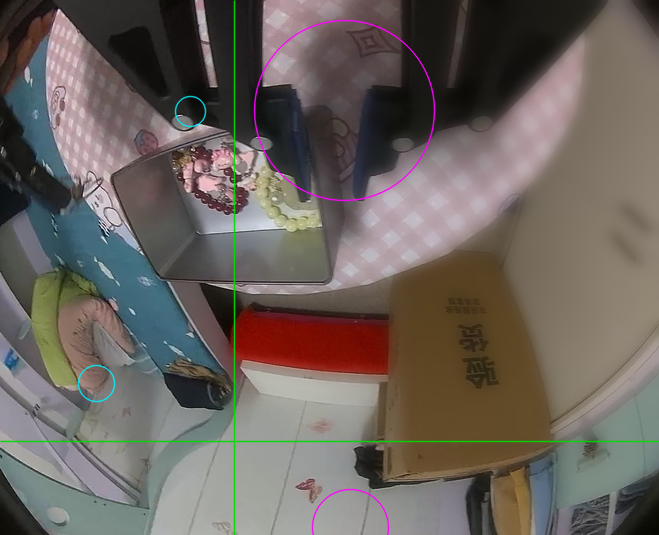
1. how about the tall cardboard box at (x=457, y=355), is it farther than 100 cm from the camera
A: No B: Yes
A
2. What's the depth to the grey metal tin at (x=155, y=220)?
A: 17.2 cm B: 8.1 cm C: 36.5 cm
A
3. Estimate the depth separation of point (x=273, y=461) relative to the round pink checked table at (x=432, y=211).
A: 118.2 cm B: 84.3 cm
B
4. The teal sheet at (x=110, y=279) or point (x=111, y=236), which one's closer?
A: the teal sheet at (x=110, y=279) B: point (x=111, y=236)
B
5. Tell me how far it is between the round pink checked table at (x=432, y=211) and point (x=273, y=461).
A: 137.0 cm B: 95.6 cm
A
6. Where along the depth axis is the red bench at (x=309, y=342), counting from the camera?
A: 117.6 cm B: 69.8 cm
A
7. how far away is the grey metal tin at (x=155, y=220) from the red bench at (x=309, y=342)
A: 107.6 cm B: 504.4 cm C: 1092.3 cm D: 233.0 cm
A
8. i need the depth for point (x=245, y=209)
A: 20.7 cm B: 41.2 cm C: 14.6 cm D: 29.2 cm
A
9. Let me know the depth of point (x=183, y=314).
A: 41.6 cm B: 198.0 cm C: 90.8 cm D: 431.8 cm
C
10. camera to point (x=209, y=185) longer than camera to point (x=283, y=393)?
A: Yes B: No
B
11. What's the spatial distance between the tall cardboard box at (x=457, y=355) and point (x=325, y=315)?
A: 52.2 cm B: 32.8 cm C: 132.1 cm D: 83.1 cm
D
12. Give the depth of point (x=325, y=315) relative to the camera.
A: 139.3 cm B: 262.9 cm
A
